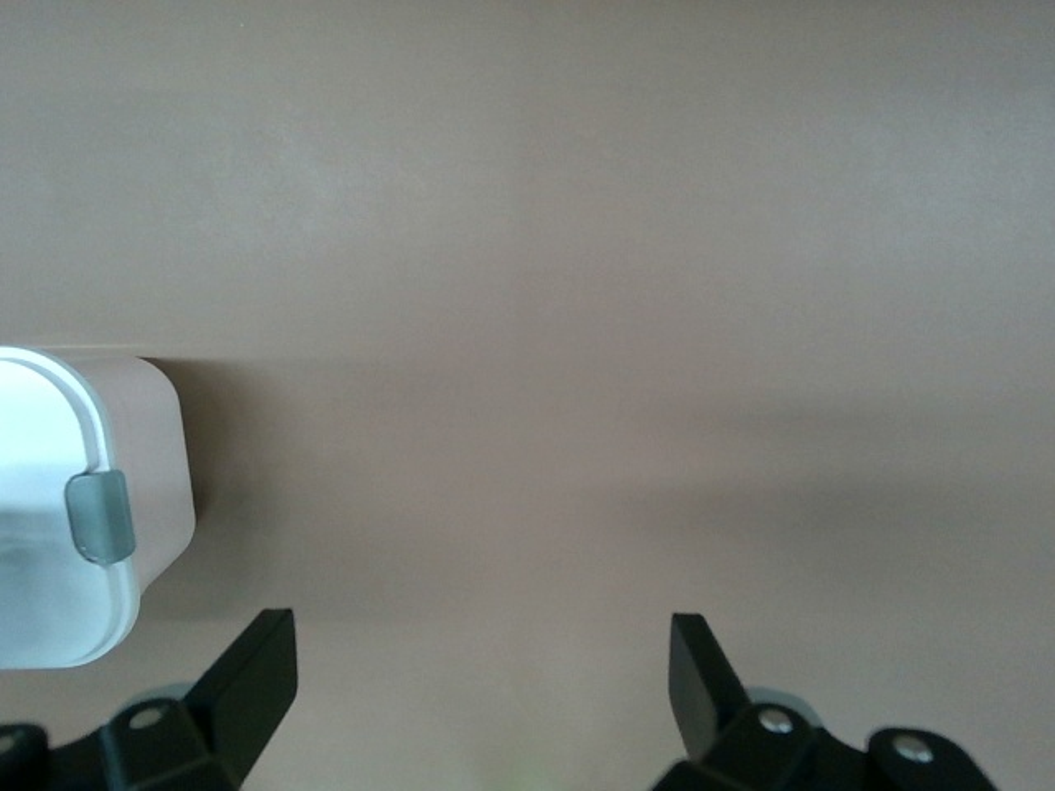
From the image, estimate how long the grey clip really is. I need it in centimetres. 6.8 cm.
the depth at the grey clip in centimetres? 43.8 cm.
